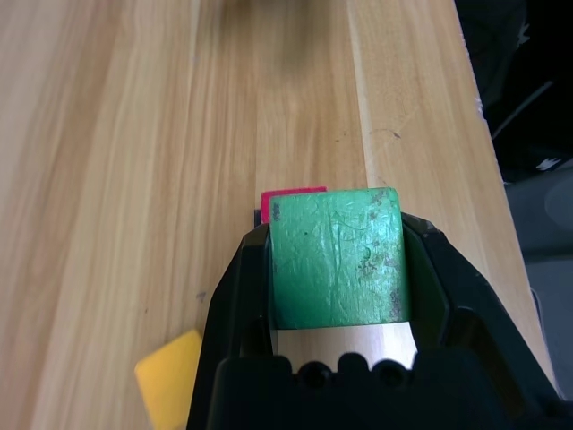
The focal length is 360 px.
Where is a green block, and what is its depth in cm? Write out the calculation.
Location: (338, 257)
Edges: (333, 191), (343, 325)
Apparent size = √((343 - 333)² + (325 - 191)²) = 134 px
Actual size ≈ 3.9 cm
Depth = focal length · actual size / apparent size = 360 · 3.9 / 134 = 10.5 cm
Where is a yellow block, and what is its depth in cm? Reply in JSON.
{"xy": [166, 374], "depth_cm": 17.9}
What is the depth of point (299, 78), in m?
0.288
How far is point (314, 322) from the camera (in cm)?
10.1
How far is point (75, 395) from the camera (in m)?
0.214
